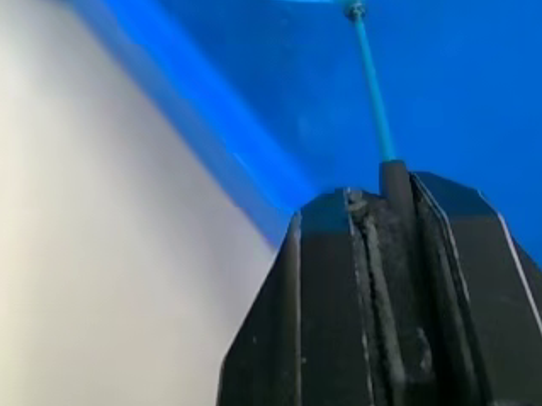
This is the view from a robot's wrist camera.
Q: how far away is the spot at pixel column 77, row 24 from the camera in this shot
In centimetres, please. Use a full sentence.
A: In this image, the depth of the spot at pixel column 77, row 24 is roughly 28.6 cm.
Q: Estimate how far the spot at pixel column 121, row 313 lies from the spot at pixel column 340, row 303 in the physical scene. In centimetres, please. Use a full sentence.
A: The vector from the spot at pixel column 340, row 303 to the spot at pixel column 121, row 313 has a length of 18.2 cm.
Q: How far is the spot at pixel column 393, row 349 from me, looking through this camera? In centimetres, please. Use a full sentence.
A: The estimated depth of the spot at pixel column 393, row 349 from the camera is 6.4 cm.
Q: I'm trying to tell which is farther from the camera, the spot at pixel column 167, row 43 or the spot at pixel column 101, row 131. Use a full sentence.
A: Of the spot at pixel column 167, row 43 and the spot at pixel column 101, row 131, the one farther from the camera is the spot at pixel column 101, row 131.
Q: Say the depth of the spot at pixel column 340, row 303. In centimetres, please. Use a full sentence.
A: Along the camera's viewing axis, the spot at pixel column 340, row 303 is 6.4 cm out.
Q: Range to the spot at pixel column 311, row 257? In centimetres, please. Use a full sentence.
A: Seen from the camera, the spot at pixel column 311, row 257 lies at a depth of 6.9 cm.
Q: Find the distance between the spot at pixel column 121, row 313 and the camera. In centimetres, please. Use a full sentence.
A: Measured from the camera, the spot at pixel column 121, row 313 is 23.4 cm away.
